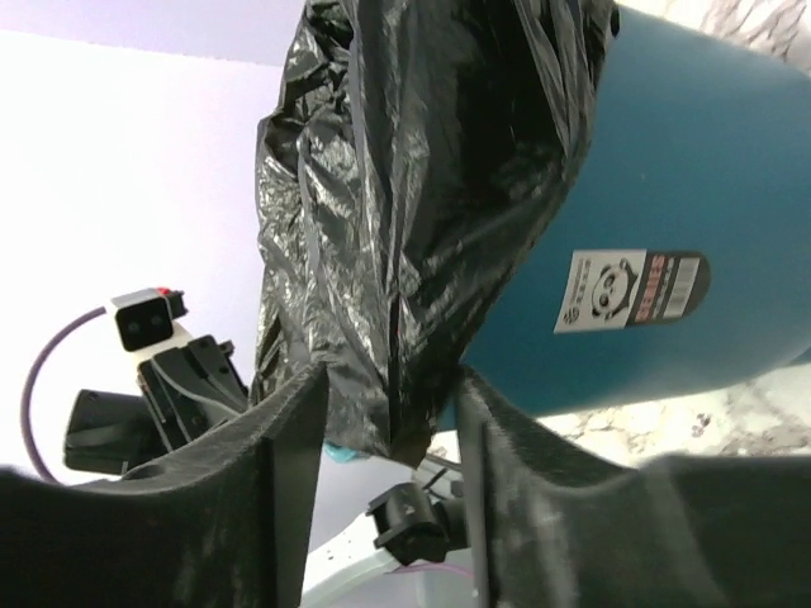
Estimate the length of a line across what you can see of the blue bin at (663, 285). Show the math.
Real size ≈ 18.1 cm
Edges: (614, 404), (771, 58)
Size in the image = √((771 − 614)² + (404 − 58)²) = 380 px
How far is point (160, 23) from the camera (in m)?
0.820
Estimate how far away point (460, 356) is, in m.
0.141
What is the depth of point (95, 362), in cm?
77.2
